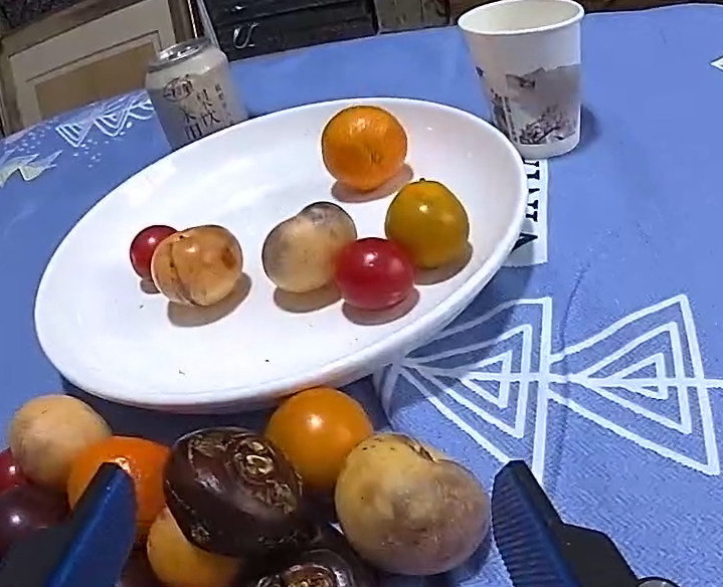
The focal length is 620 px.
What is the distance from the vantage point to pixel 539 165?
34.6 centimetres

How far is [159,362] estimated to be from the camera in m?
0.272

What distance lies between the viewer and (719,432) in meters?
0.184

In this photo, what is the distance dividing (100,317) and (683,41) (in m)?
0.486

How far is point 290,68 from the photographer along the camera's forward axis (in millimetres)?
555

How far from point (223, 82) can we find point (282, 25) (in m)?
1.046

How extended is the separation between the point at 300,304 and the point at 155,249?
0.086 meters

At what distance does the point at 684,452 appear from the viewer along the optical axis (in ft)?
0.601

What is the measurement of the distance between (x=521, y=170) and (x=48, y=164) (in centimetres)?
49.6

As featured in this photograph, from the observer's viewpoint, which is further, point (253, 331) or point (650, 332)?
point (253, 331)

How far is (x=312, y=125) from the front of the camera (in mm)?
394

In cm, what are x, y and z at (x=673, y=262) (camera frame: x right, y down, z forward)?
(14.1, -1.5, 25.5)

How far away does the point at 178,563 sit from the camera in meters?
0.165

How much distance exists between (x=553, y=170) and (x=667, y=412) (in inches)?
7.05

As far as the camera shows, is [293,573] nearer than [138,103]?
Yes

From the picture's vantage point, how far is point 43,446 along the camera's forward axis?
0.662 ft

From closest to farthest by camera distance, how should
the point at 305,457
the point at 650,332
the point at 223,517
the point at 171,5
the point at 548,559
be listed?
the point at 548,559
the point at 223,517
the point at 305,457
the point at 650,332
the point at 171,5

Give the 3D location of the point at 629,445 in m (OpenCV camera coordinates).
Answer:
(0.092, 0.051, 0.192)

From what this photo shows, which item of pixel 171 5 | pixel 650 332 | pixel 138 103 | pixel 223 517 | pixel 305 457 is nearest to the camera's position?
pixel 223 517

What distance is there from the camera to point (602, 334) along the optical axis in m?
0.234

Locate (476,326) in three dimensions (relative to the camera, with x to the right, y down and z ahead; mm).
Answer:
(48, 14, 258)

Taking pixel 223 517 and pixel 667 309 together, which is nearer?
pixel 223 517

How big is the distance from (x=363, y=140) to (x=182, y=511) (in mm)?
229
